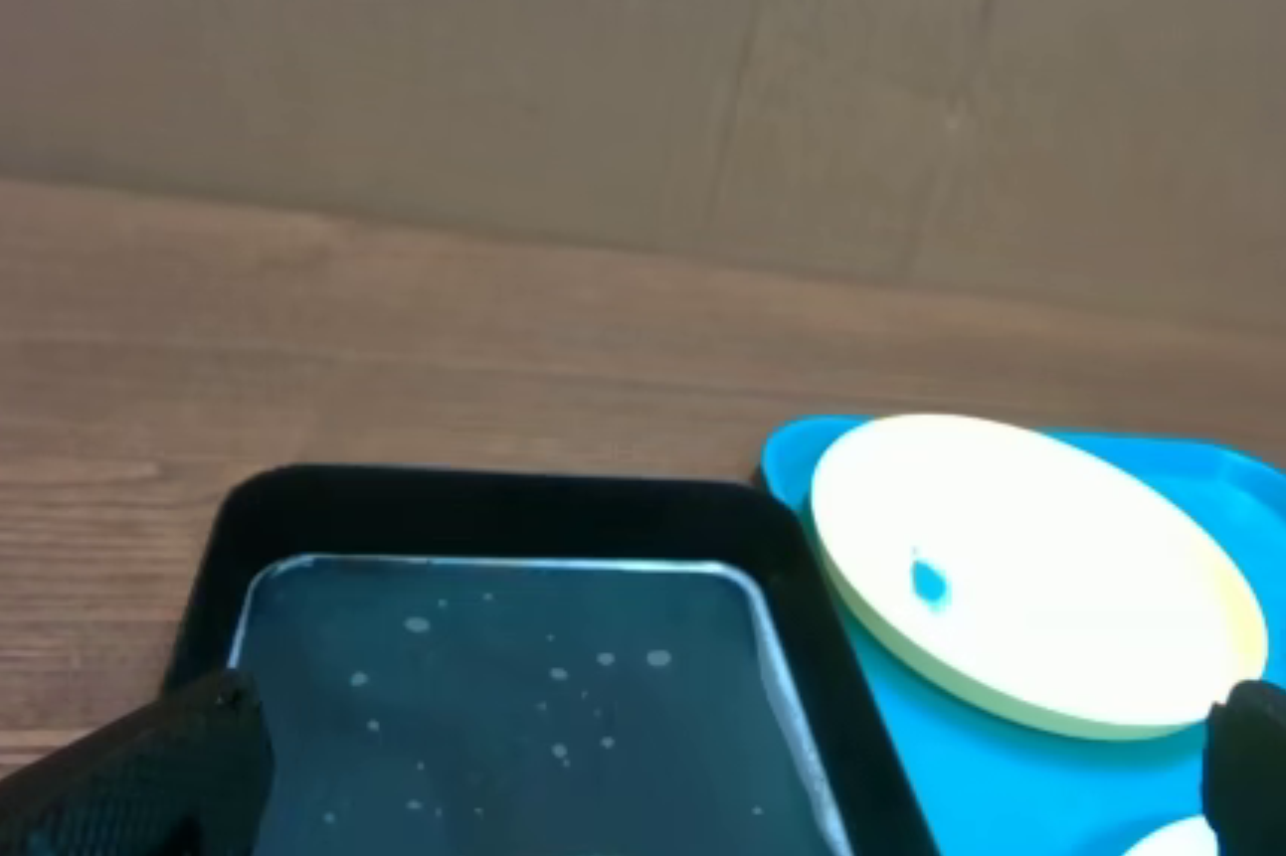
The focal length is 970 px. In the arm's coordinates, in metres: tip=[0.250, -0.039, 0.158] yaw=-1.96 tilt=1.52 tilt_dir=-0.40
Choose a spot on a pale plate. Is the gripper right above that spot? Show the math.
Pale plate: pixel (1024, 571)
Spot straight below the gripper: below the picture
Error right in the picture: about 0.162 m
Error up in the picture: about 0.253 m
Picture right, in the arm's axes = (cos(yaw), sin(yaw)) = (cos(-1.96), sin(-1.96)) = (-0.379, -0.925)
Picture up, in the arm's axes = (-sin(yaw), cos(yaw)) = (0.925, -0.379)
Move = error right * picture right + error up * picture up = 0.162 * (-0.379, -0.925) + 0.253 * (0.925, -0.379) = (0.173, -0.246) m
Target = tip + move = (0.250, -0.039) + (0.173, -0.246) = (0.423, -0.285) m
Length of the move = sqrt(0.173^2 + (-0.246)^2) = 0.301 m
Lined up (within 0.02 m)? 0.301 >= 0.02, so no
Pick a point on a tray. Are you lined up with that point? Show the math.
Tray: pixel (1039, 800)
Spot straight below the gripper: below the picture
Error right in the picture: about 0.138 m
Error up in the picture: about 0.139 m
Picture right, in the arm's axes = (cos(yaw), sin(yaw)) = (cos(-1.96), sin(-1.96)) = (-0.379, -0.925)
Picture up, in the arm's axes = (-sin(yaw), cos(yaw)) = (0.925, -0.379)
Move = error right * picture right + error up * picture up = 0.138 * (-0.379, -0.925) + 0.139 * (0.925, -0.379) = (0.076, -0.180) m
Target = tip + move = (0.250, -0.039) + (0.076, -0.180) = (0.326, -0.219) m
Length of the move = sqrt(0.076^2 + (-0.180)^2) = 0.195 m
Lined up (within 0.02 m)? 0.195 >= 0.02, so no
